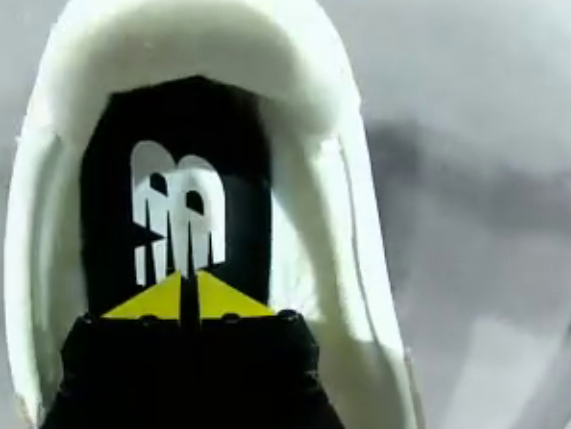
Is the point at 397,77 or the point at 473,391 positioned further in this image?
the point at 473,391

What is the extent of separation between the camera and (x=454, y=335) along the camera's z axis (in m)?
0.209

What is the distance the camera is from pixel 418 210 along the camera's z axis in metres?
0.194

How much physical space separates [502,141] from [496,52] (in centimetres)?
5.3

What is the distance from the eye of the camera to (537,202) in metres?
0.226

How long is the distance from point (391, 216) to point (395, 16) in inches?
3.89

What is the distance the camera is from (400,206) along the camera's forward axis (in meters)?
0.191

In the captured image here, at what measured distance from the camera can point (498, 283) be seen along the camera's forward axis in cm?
21.8

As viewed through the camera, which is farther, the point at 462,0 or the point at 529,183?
the point at 529,183

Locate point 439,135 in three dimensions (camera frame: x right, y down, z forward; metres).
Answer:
(0.080, -0.036, 0.197)

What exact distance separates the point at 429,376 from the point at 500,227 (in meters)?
0.089

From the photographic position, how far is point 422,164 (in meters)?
0.194

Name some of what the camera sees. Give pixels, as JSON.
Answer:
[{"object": "white collar", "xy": [198, 4]}, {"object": "dark insole", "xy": [181, 135]}]

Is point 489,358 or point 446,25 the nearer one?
point 446,25

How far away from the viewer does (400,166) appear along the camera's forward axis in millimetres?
190

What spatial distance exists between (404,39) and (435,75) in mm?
25

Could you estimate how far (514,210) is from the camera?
219mm

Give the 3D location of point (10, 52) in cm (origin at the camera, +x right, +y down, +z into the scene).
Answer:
(-11.3, -6.4, 13.1)
